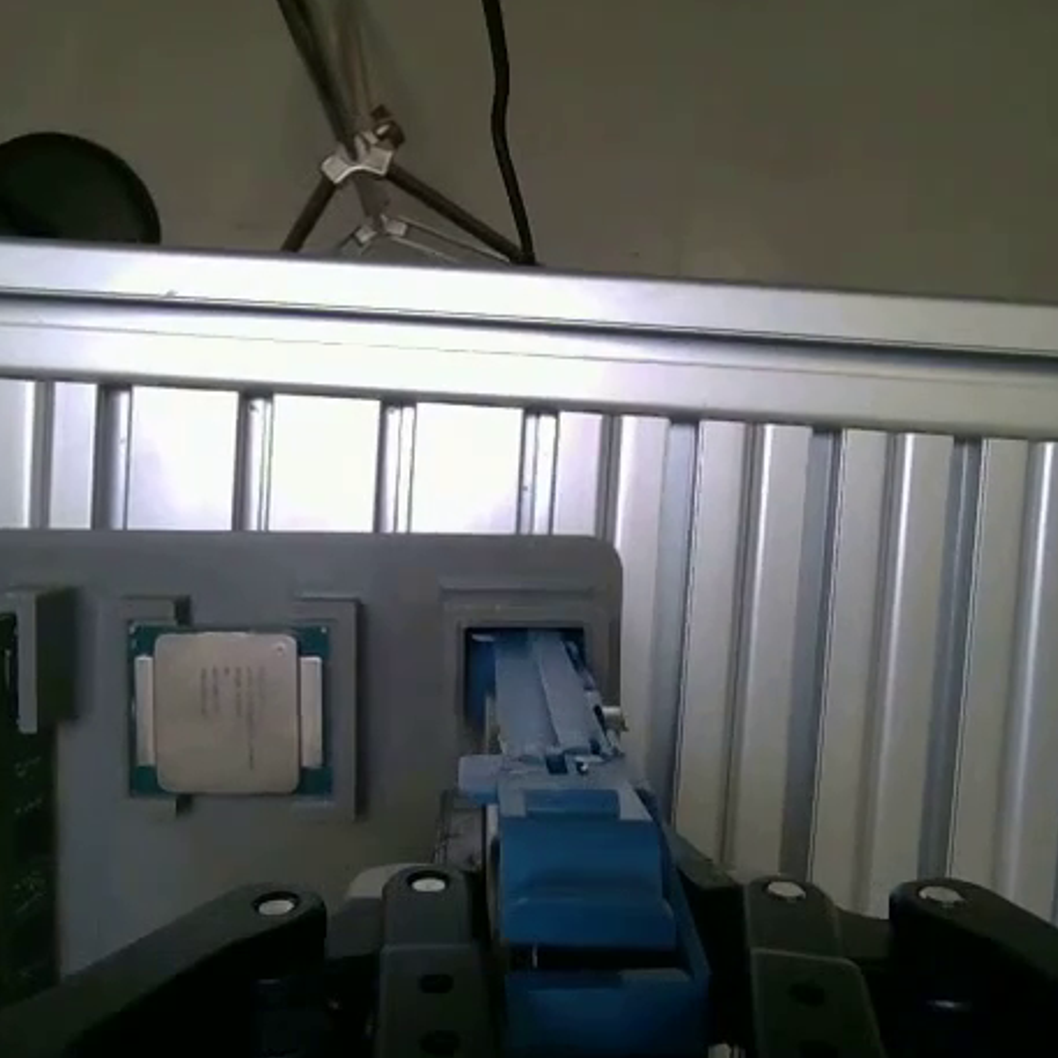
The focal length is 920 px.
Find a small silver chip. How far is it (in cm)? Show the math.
Position in the image: (223, 681)
Endpoints: (225, 633), (225, 792)
Span in pixels = 792 − 633 = 159 px
Physical span ≈ 4.2 cm
Distance from the camera = focal length × physical span ÷ span in pixels = 920 × 4.2 ÷ 159 = 24.3 cm
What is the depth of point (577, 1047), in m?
0.099
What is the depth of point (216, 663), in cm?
23.4
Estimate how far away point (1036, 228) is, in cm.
106.9
